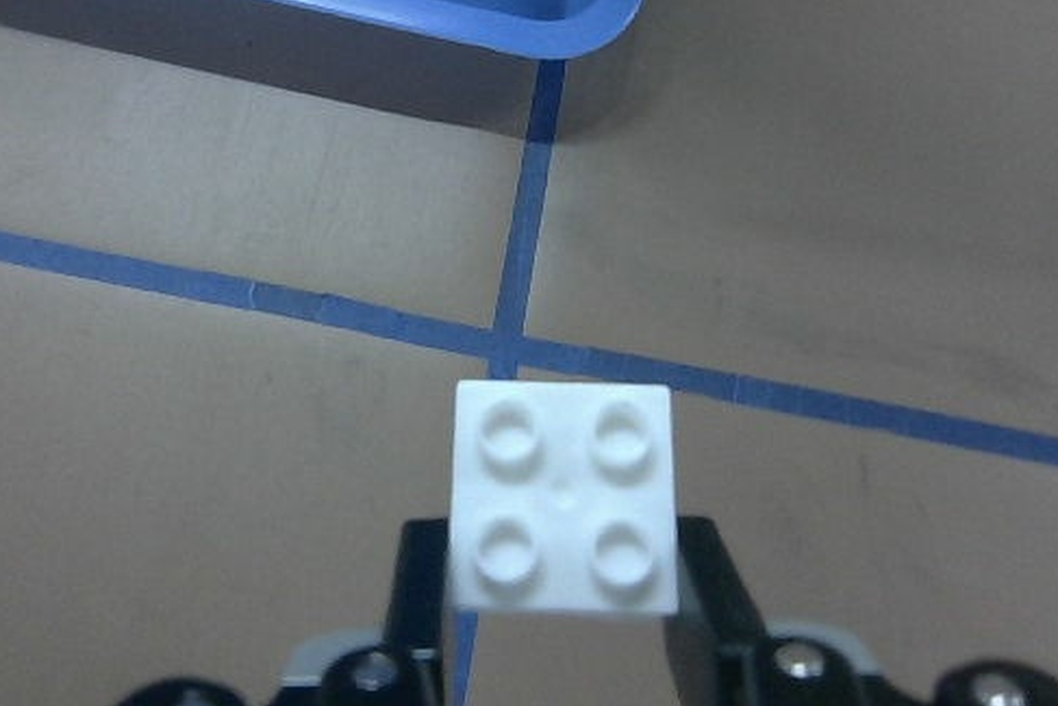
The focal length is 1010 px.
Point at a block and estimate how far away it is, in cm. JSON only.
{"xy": [561, 513], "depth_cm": 14.0}
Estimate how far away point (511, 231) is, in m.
0.34
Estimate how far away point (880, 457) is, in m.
0.33
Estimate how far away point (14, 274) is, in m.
0.32
